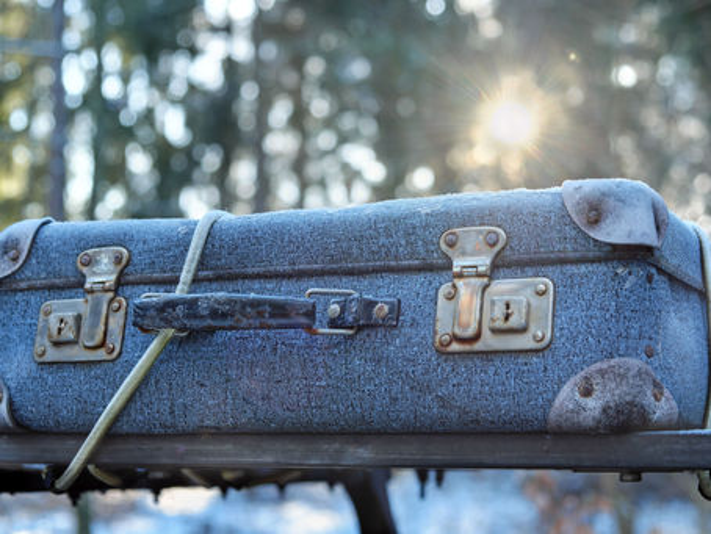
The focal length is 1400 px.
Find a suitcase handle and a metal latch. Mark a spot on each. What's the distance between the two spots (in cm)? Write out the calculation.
Suitcase handle: pixel (262, 310), depth ≈ 80.3 cm
Metal latch: pixel (489, 299), depth ≈ 81.4 cm
Offset across the image ≈ 13.1 cm
Depth offset = 81.4 - 80.3 = 1.1 cm
Straight-line distance = √(offset across the image² + depth offset²) = √(13.1² + 1.1²) = 13.1 cm
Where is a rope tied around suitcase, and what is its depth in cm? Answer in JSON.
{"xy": [141, 362], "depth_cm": 87.4}
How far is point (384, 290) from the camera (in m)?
0.85
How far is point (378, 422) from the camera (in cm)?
83.3
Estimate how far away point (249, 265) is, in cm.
88.1
